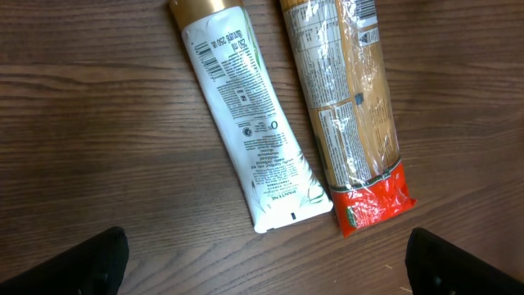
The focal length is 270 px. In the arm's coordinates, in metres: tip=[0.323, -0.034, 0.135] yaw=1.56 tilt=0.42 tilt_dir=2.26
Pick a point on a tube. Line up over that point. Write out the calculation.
Tube: at (284, 193)
Spot straight below the gripper: (207, 156)
Offset right in the picture ≈ 0.059 m
Offset up in the picture ≈ -0.028 m
Picture right, in the arm's axes = (cos(yaw), sin(yaw)) = (cos(1.56), sin(1.56)) = (0.011, 1.000)
Picture up, in the arm's axes = (-sin(yaw), cos(yaw)) = (-1.000, 0.011)
Move = offset right · picture right + offset up · picture up = 0.059 · (0.011, 1.000) + (-0.028) · (-1.000, 0.011) = (0.029, 0.059) m
Target = tip + move = (0.323, -0.034) + (0.029, 0.059) = (0.352, 0.025) m
Distance to move = √(0.029² + 0.059²) = 0.066 m
Already lined up (within 0.02 m)? 0.066 ≥ 0.02, so no
